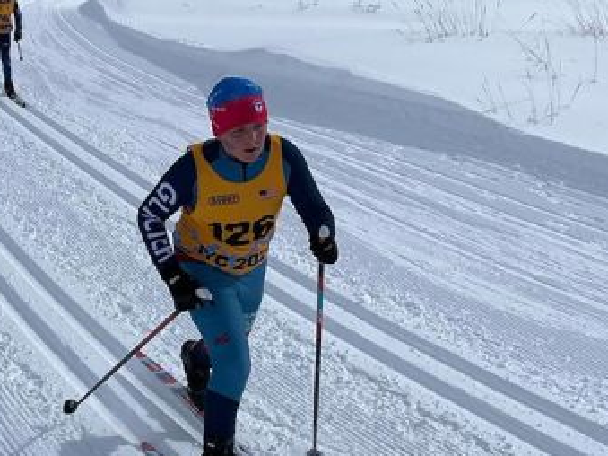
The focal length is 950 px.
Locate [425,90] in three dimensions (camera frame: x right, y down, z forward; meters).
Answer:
(1.44, -1.62, 11.40)

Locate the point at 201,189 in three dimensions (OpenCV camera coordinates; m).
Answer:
(-0.44, -0.16, 4.05)

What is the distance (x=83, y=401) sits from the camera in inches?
191

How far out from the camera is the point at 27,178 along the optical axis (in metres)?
8.99

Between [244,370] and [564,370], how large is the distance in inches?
88.2

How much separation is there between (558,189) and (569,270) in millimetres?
1827

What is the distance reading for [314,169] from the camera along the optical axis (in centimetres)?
945

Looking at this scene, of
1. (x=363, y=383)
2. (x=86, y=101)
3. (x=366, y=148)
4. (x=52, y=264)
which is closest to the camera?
(x=363, y=383)

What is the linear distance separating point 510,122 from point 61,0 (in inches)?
710

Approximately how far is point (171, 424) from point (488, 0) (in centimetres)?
1769

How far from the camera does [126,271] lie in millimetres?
6826

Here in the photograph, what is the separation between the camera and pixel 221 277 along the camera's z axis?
13.8ft

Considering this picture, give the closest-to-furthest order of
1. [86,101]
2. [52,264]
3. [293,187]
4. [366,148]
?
[293,187] → [52,264] → [366,148] → [86,101]

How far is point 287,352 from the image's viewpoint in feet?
18.5

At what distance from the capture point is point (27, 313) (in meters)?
6.03

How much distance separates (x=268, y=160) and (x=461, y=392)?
1875 mm

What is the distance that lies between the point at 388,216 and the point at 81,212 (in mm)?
2620

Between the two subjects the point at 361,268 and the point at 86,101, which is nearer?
the point at 361,268

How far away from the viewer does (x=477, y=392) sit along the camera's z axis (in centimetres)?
519

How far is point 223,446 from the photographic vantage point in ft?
13.4

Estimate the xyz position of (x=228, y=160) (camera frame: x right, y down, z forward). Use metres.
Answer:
(-0.32, -0.29, 4.06)

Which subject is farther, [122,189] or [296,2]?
[296,2]

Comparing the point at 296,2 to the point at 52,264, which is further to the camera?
the point at 296,2
